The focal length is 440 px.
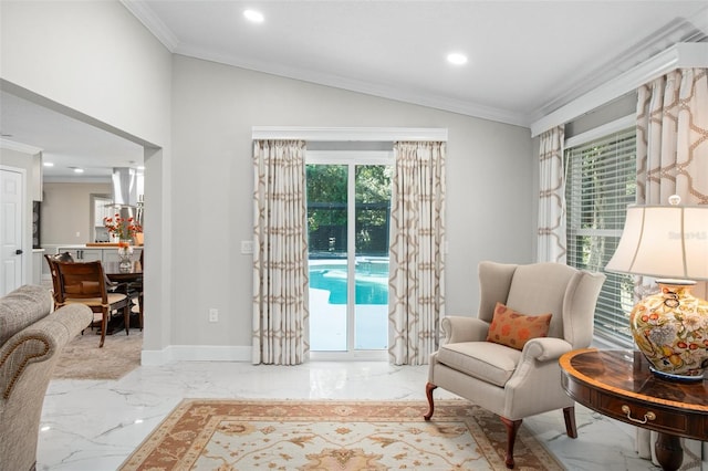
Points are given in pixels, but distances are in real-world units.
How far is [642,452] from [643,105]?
203 cm

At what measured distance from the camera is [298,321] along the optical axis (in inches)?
166

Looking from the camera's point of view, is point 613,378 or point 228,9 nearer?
point 613,378

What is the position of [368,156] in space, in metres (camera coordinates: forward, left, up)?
(4.36, -0.15, 0.79)

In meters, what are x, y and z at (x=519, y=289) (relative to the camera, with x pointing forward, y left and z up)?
(3.13, -1.19, -0.38)

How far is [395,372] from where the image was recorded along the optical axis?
13.2 ft

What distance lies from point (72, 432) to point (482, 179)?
3868 millimetres

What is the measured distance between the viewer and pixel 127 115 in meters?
3.40

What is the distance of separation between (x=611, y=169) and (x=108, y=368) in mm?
4556

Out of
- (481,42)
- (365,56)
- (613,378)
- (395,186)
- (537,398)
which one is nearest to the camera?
(613,378)

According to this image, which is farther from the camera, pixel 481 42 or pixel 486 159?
pixel 486 159

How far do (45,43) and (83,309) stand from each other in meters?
1.47

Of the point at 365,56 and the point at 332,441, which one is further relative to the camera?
the point at 365,56

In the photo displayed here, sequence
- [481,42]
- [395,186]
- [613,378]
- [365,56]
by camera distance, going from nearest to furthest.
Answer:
[613,378], [481,42], [365,56], [395,186]

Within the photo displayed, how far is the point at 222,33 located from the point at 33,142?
4475mm

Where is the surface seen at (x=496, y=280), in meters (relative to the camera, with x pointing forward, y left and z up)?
(3.27, -1.06, -0.34)

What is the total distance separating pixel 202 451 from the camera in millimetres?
2527

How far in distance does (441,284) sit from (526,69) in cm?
203

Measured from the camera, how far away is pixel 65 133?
5.77 meters

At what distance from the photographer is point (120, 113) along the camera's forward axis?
3275 mm

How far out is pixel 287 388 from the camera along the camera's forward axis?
3.57 metres

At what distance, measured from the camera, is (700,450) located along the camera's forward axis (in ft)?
7.25

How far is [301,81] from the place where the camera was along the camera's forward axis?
13.9 feet
